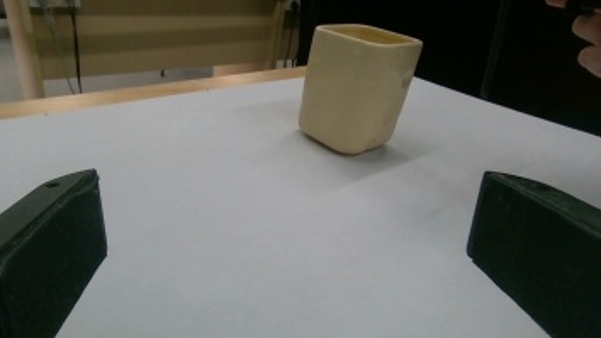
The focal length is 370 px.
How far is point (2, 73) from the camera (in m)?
2.44
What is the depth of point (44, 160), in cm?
31.2
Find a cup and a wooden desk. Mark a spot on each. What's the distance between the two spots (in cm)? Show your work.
Cup: pixel (359, 85), depth ≈ 33.2 cm
Wooden desk: pixel (162, 16), depth ≈ 162.0 cm
Difference in the image plane ≈ 79.3 cm
Depth difference = 162.0 - 33.2 = 128.8 cm
Straight-line distance = sqrt(difference in the image plane^2 + depth difference^2) = sqrt(79.3^2 + 128.8^2) = 151.3 cm
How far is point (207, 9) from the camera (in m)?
1.71
